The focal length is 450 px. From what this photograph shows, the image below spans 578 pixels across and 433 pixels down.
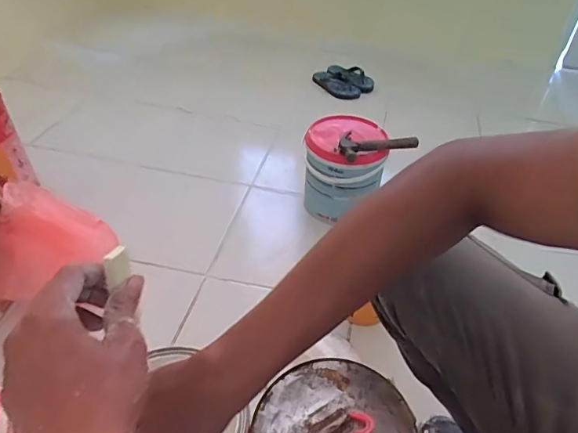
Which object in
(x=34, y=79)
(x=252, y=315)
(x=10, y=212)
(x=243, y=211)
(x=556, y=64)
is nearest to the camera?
(x=252, y=315)

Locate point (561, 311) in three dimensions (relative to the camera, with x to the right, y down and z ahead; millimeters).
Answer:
(279, 97, 441)

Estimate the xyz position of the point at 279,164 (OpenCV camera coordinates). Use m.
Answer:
(-0.032, -0.200, 1.723)

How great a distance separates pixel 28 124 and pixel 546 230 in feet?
5.045

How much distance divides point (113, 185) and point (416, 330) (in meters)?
0.962

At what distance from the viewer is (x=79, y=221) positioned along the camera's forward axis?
0.826 metres

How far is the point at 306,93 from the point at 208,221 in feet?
2.039

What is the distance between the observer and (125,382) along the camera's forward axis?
0.934ft

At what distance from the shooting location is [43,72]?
4.803ft

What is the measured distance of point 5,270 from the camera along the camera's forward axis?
0.817 meters

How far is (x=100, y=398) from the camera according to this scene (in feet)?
0.893

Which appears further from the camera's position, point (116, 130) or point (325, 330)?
point (116, 130)

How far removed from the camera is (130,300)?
0.344 m

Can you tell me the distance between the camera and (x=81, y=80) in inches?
58.99

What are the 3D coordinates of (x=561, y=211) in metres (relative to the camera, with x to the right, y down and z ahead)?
(0.172, -0.003, 0.272)

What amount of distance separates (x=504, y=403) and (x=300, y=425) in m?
0.209

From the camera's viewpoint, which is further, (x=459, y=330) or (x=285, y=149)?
(x=285, y=149)

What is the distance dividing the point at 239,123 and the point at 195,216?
1.803ft

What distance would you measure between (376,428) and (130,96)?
56.03 inches

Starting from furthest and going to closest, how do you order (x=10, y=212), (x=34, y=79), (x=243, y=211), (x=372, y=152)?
(x=34, y=79) → (x=243, y=211) → (x=372, y=152) → (x=10, y=212)

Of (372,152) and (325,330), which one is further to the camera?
(372,152)

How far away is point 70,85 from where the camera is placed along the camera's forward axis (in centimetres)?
150.1

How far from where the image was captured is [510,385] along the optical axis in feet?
1.363
